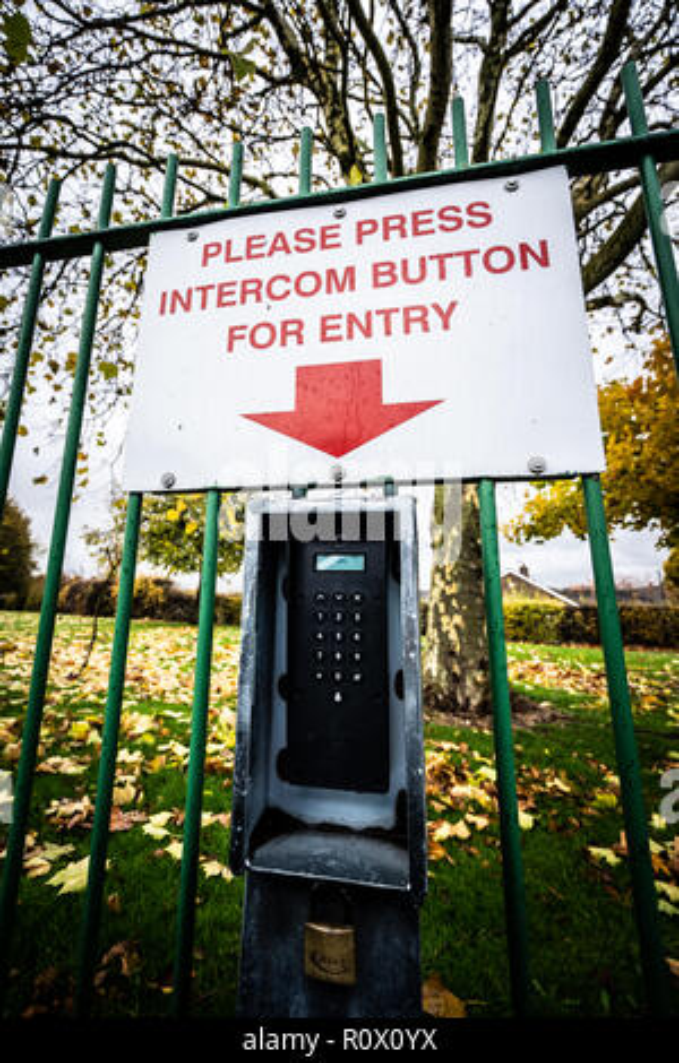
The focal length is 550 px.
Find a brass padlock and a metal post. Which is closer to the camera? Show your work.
Brass padlock: pixel (329, 953), depth ≈ 60.6 cm
Metal post: pixel (109, 724), depth ≈ 67.1 cm
Depths: 60.6 < 67.1
Closer to the camera: brass padlock
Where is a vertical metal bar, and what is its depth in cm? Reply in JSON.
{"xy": [200, 718], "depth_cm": 65.4}
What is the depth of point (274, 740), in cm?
70.9
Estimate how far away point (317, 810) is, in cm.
69.4
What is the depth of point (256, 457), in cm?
71.2
